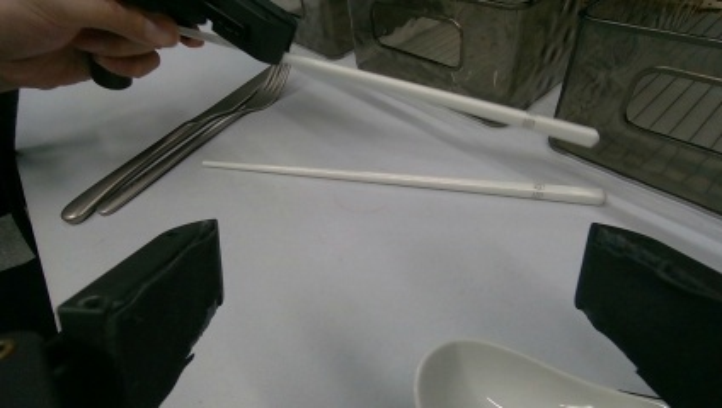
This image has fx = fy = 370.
> pixel (341, 235) vs pixel (181, 138), which is further away
pixel (181, 138)
> please estimate depth for the white spoon near (501, 378)
In meters, please. Number only.
0.130
> Which one's nearer, pixel (445, 313) or pixel (108, 123)?
pixel (445, 313)
> How far does pixel (302, 354) lie from the point of view of this shot in meters? Number only.
0.158
> Tell me the distance between the camera and pixel (43, 138). In meters, please. Number only.
0.323
> Give me the range from the camera to pixel (586, 164). In meters, please. Number only.
0.210
> Determine the distance from pixel (181, 138) to pixel (341, 235). In meters, please. Number only.
0.165
